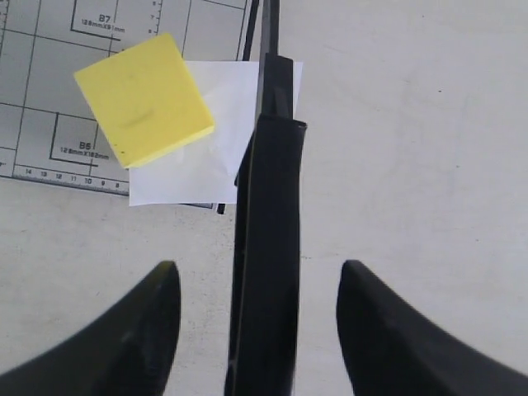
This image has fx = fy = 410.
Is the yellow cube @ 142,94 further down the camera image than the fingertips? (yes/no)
no
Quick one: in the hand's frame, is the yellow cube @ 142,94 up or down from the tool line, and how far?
3.6 cm up
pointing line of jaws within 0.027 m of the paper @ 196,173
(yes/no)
no
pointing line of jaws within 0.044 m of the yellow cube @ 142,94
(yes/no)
no
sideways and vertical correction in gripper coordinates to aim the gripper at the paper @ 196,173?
4.6 cm left, 2.8 cm down
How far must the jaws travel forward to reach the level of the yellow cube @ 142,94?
14.0 cm
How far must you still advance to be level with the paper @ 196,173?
18.1 cm
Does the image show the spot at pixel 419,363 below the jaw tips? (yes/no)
yes
